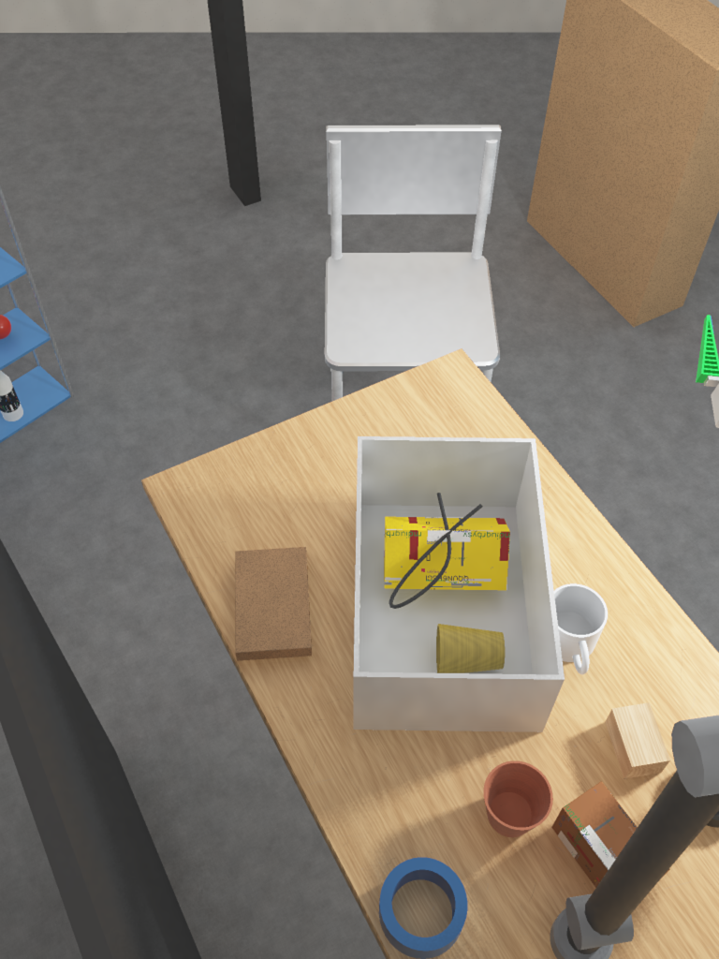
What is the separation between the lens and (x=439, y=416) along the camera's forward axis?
1.66 meters

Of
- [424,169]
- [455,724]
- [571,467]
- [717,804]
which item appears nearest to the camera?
[717,804]

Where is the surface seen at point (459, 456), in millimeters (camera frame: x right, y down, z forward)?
(149, -34, 1440)

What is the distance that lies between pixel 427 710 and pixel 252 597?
315mm

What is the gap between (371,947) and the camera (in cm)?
202.7

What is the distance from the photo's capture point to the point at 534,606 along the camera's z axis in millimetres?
1369

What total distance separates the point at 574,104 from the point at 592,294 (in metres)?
0.60

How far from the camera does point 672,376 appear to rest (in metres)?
2.99

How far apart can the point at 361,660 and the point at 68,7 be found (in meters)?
3.71

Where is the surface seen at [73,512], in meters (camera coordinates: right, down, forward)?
(-0.793, 0.092, 2.675)

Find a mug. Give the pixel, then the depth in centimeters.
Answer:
(579,619), 142.5 centimeters

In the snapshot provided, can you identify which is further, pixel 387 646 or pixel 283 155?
pixel 283 155

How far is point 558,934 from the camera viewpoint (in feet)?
3.75

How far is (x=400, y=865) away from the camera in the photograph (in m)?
1.18

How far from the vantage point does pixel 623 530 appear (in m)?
2.65

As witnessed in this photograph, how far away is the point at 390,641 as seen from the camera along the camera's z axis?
4.601 ft

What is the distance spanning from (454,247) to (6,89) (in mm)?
1996

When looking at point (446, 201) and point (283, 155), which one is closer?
point (446, 201)
